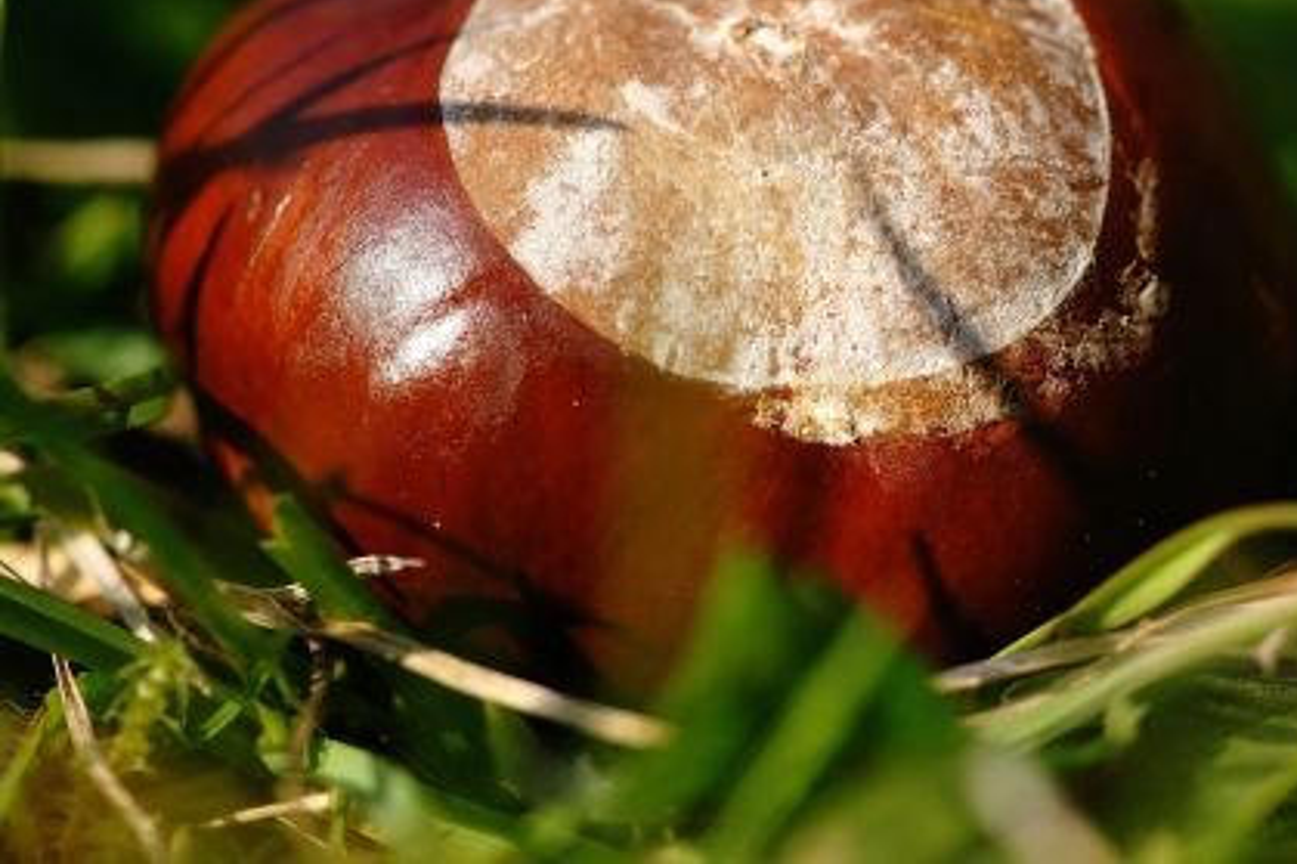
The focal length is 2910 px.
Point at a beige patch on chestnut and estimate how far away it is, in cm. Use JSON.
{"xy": [793, 147], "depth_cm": 8.6}
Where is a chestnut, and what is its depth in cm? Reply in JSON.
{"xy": [728, 258], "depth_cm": 8.4}
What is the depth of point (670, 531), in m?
0.084
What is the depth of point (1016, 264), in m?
0.085
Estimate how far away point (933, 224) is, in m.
0.085
